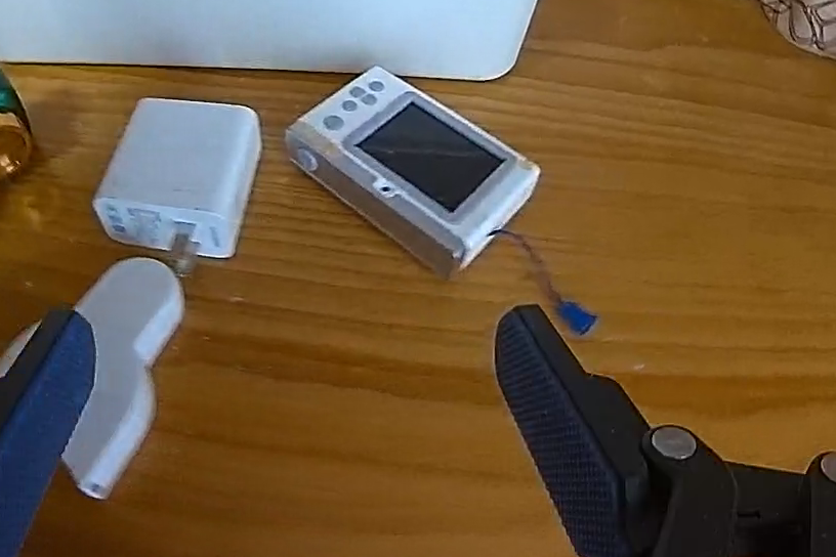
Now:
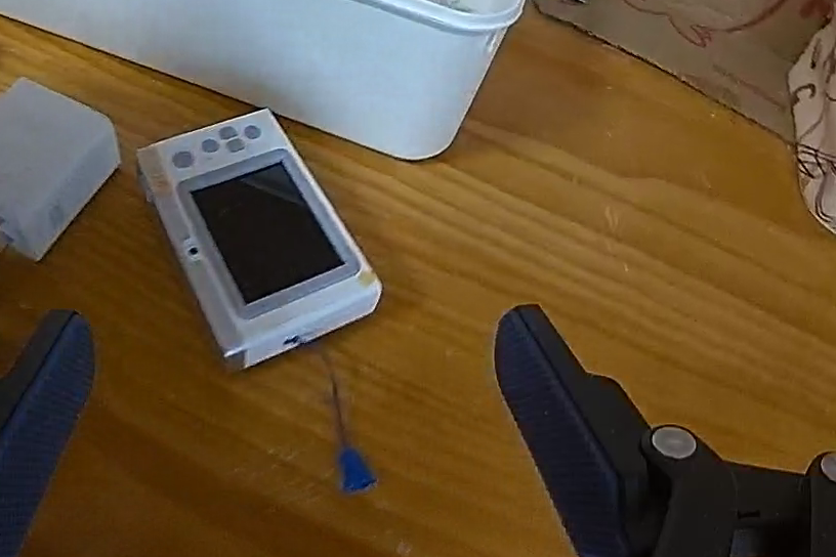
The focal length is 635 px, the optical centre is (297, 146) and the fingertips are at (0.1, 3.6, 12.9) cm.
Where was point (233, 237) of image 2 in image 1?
[411, 168]
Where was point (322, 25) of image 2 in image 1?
out of view
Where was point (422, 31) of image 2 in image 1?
out of view
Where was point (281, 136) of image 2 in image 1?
[400, 83]
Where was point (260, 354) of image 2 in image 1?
[474, 251]
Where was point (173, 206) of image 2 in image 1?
[348, 160]
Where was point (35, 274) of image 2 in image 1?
[228, 271]
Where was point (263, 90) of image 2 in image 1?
[353, 56]
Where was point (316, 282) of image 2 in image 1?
[491, 180]
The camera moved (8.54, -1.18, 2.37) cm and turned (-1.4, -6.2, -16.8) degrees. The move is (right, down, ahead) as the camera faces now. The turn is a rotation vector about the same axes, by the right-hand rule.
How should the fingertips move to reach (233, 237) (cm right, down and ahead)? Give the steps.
In image 1: (411, 168)
Lens distortion: small
Without the rotation = (411, 168) rotated by (1.4, 6.2, 16.8) degrees = (473, 196)
Disparity in x = 473 - 233 = 240 px
Pixels from centre = 473 - 297 = 176 px
Depth = (focal length * move right - pixels from centre * move ahead) / disparity = (635 * 8.54 - 176 * 2.37) / 240 = (5422.9 - 417.12) / 240 = 5005.78 / 240 = 20.9 cm
Right of the camera = (x - centre x) * depth / focal length = (233 - 297) * 20.9 / 635 = -2.1 cm
Down from the camera = (y - centre y) * depth / focal length = (237 - 146) * 20.9 / 635 = 3.0 cm
From the fingertips = (right, down, depth) - fingertips = (-2.1, 3.0, 20.9) - (0.1, 3.6, 12.9) = (-2.2, -0.6, 8.0) cm
Between the fingers? no
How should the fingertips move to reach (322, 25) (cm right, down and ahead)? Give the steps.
In image 1: out of view, so can't triangulate
Estimated depth ~ 22.2 cm
Right of the camera = (x - centre x) * depth / focal length = (322 - 297) * 22.2 / 635 = 0.9 cm
Down from the camera = (y - centre y) * depth / focal length = (25 - 146) * 22.2 / 635 = -4.2 cm
From the fingertips = (right, down, depth) - fingertips = (0.9, -4.2, 22.2) - (0.1, 3.6, 12.9) = (0.8, -7.8, 9.3) cm
Between the fingers? no
